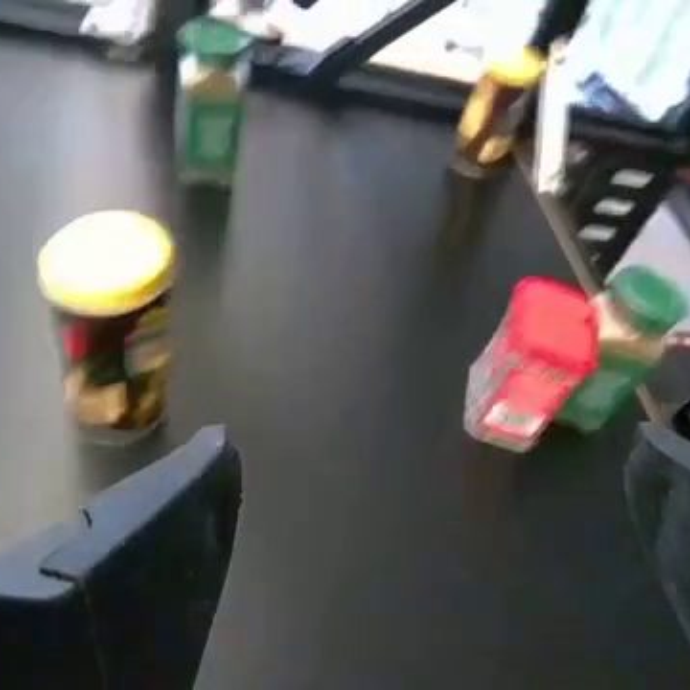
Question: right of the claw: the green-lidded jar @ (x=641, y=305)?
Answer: yes

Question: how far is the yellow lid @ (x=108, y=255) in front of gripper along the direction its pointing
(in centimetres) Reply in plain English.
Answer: Only counting the approach direction, the yellow lid @ (x=108, y=255) is forward of the fingertip plane by 14.9 cm.

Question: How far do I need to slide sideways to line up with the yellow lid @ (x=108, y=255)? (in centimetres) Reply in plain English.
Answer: Seen from the wrist camera, the yellow lid @ (x=108, y=255) is offset from the fingertips by 11.7 cm left.

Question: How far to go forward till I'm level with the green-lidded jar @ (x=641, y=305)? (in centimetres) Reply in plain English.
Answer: Along where the gripper points, the separation between its tips and the green-lidded jar @ (x=641, y=305) is 23.2 cm.

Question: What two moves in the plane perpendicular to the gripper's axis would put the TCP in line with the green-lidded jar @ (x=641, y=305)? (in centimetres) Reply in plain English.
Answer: Aligning the claw with the green-lidded jar @ (x=641, y=305) in gripper coordinates takes 13.4 cm right and 3.5 cm down.

